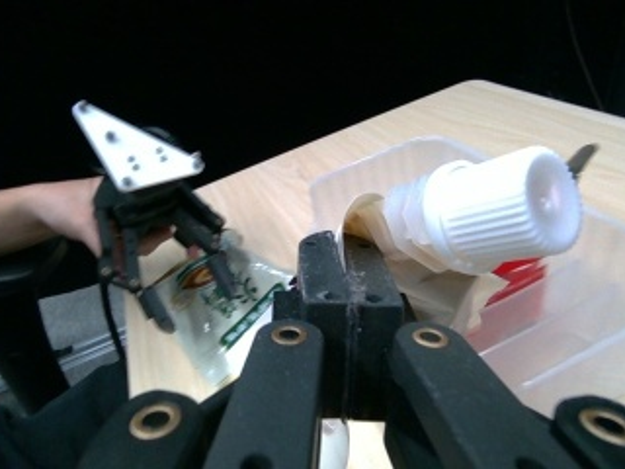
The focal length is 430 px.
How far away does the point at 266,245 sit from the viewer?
46.4 centimetres

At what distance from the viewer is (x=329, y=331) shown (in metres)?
0.077

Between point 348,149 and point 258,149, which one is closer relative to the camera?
point 348,149

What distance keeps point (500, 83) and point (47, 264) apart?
141.4 centimetres

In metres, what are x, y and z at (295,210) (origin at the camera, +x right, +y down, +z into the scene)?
(-0.020, -0.029, 0.508)

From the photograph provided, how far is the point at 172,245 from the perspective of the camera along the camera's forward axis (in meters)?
0.502

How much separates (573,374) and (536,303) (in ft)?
0.224

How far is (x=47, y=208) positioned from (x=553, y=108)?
0.608 metres

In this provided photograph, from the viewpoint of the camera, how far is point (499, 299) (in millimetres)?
257

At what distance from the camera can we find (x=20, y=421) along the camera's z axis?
39.3cm

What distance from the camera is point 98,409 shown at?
0.387 metres

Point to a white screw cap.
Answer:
[504, 210]

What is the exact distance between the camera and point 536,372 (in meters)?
0.260

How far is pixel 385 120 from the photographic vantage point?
2.154ft

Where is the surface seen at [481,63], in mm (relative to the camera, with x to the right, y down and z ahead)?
(523, -531, 1337)

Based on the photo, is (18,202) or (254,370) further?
(18,202)

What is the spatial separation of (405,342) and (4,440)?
45.2 centimetres

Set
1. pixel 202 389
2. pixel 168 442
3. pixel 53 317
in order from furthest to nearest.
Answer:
1. pixel 53 317
2. pixel 202 389
3. pixel 168 442
